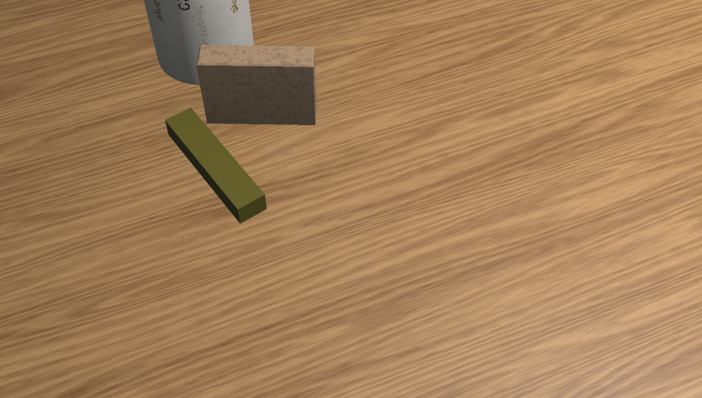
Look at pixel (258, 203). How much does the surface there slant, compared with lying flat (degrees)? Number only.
89

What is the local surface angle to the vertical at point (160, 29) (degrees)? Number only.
0

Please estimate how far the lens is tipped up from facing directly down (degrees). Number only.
38

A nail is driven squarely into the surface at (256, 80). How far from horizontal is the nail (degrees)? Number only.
0

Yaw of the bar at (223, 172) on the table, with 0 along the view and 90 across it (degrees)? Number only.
37

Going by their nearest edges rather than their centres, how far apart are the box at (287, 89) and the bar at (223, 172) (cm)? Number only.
0.5

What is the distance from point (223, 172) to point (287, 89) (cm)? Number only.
5.3

